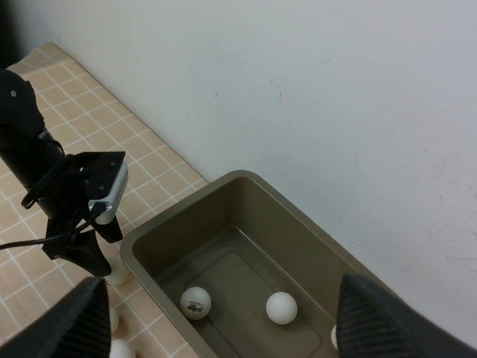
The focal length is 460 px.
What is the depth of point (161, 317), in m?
0.594
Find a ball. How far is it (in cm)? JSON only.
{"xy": [282, 308], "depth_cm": 58.2}
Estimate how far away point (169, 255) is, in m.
0.627
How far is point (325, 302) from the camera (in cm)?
62.0
